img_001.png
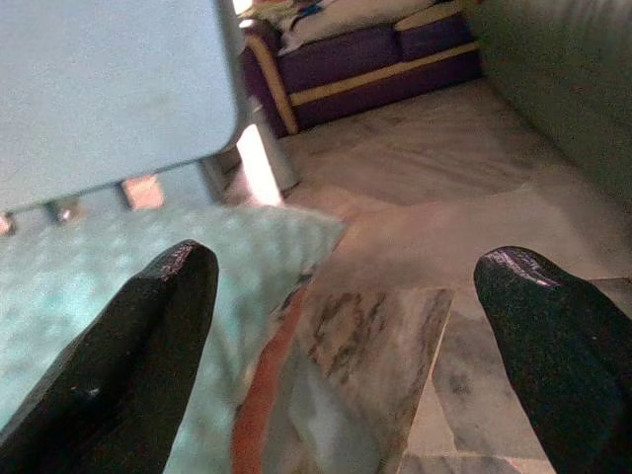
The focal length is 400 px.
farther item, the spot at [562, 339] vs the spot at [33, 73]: the spot at [33, 73]
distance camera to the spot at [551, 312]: 73 mm
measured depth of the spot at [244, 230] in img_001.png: 281 mm
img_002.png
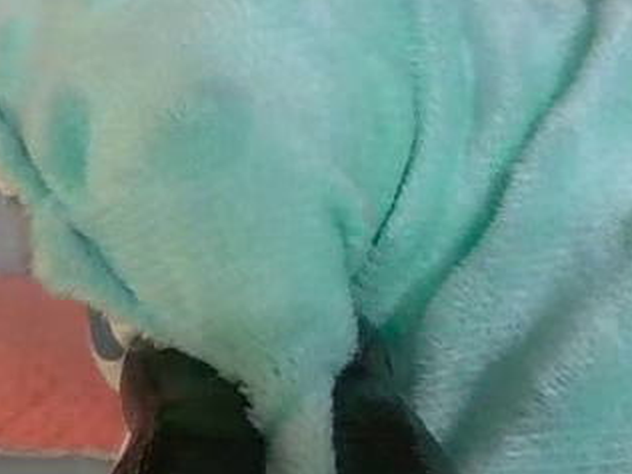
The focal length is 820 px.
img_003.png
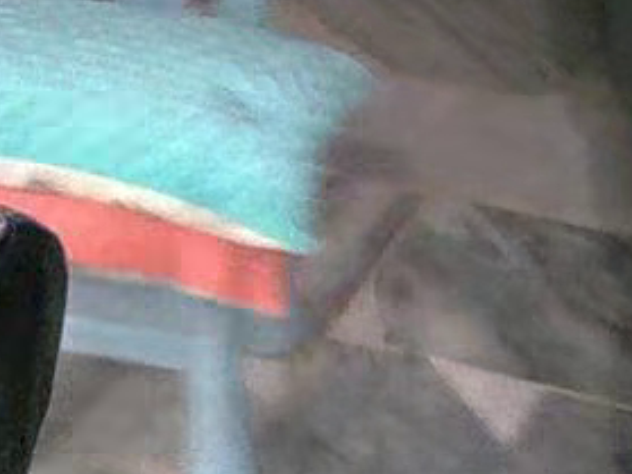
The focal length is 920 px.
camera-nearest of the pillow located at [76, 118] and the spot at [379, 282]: the pillow located at [76, 118]
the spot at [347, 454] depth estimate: 1048 mm
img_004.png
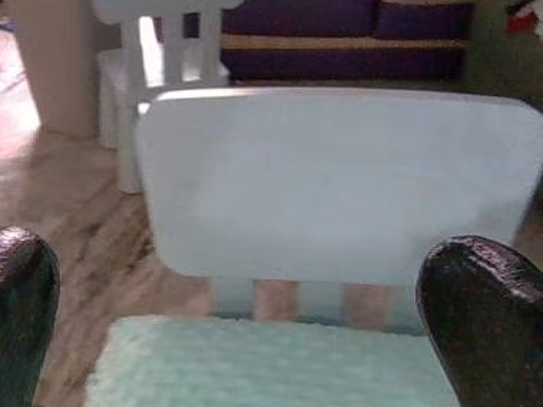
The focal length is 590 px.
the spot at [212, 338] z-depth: 544 mm
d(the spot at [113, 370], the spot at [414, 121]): 357 mm
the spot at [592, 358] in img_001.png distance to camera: 63 mm
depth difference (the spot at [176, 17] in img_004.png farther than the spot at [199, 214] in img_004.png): 733 mm
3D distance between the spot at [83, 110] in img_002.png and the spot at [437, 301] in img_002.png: 46 mm
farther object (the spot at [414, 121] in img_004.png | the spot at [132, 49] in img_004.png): the spot at [132, 49] in img_004.png
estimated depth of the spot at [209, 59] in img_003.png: 767 mm
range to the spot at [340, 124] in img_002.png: 88 mm
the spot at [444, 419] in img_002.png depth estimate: 96 mm
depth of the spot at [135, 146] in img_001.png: 349 mm
